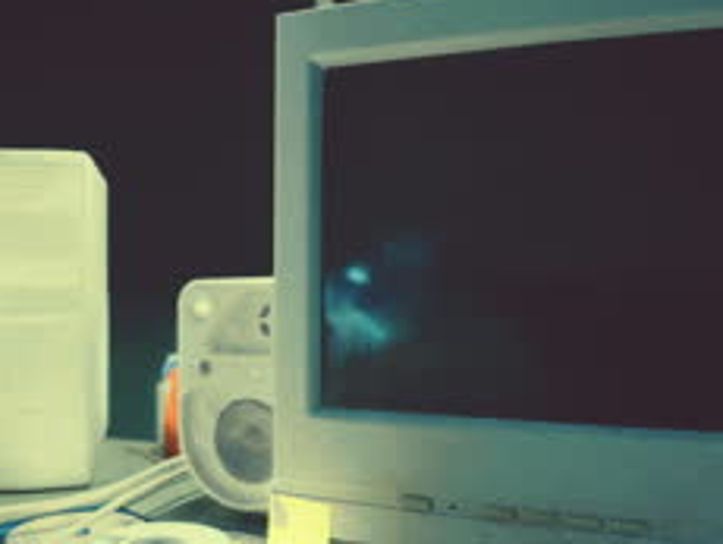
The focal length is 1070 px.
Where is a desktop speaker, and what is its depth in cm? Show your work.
Position in the image: (227, 388)
Endpoints: (221, 281), (234, 507)
Size in pixels = √((234 − 221)² + (507 − 281)²) = 226 px
True size ≈ 18.8 cm
Depth = focal length × true size ÷ size in pixels = 1070 × 18.8 ÷ 226 = 89.0 cm
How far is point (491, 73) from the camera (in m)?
0.666
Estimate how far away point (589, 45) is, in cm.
64.2
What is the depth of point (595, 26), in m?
0.633
